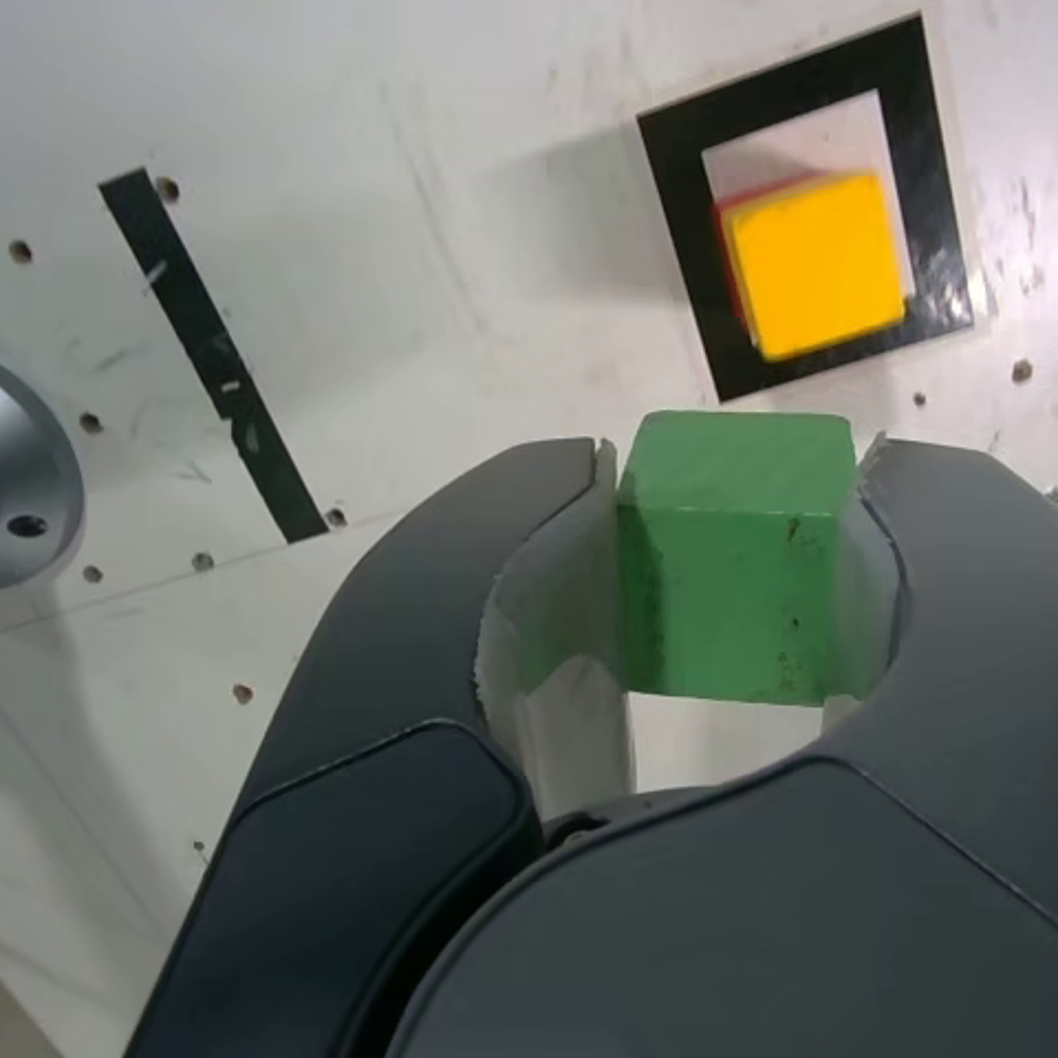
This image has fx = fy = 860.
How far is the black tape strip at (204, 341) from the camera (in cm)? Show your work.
Physical size ≈ 15.0 cm
Opposite edges: (120, 177), (305, 538)
Apparent size = √((305 − 120)² + (538 − 177)²) = 406 px
Depth = focal length × physical size / apparent size = 860 × 15.0 / 406 = 31.8 cm
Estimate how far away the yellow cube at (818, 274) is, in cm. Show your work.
Physical size ≈ 4.8 cm
Opposite edges: (792, 185), (838, 340)
Apparent size = √((838 − 792)² + (340 − 185)²) = 162 px
Depth = focal length × physical size / apparent size = 860 × 4.8 / 162 = 25.5 cm
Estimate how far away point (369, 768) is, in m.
0.07
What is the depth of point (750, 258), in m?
0.25
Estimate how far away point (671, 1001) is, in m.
0.05
